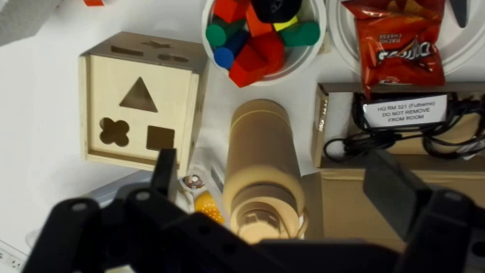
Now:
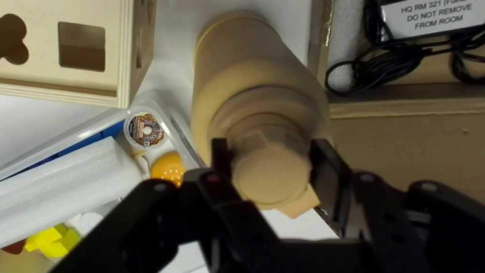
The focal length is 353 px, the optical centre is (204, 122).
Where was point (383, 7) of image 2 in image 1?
[364, 106]
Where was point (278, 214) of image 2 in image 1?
hidden
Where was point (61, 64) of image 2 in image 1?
[147, 147]
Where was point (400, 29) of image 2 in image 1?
[377, 121]
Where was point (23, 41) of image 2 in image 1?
[126, 134]
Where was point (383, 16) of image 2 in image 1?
[364, 112]
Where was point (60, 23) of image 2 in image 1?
[149, 126]
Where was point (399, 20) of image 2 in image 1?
[376, 115]
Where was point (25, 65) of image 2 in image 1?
[126, 147]
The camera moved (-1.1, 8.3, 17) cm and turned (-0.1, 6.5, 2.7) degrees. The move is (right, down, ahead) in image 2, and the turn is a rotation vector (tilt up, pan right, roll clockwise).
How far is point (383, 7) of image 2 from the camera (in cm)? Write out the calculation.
In image 1: (364, 106)
Lens distortion: small
Without the rotation = (364, 106) rotated by (0.1, -6.5, -2.7) degrees = (317, 100)
Parallax in y = 100 - 7 = 93 px
Pixels from centre = 100 - 122 = -22 px
Depth = (focal length * move down - pixels from centre * move ahead) / parallax = (353 * 8.3 - (-22) * 17) / 93 = (2929.9 - (-374)) / 93 = 3303.9 / 93 = 35.5 cm
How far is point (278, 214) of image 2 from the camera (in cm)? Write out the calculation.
In image 1: hidden, so can't triangulate
Estimated depth: about 51.2 cm
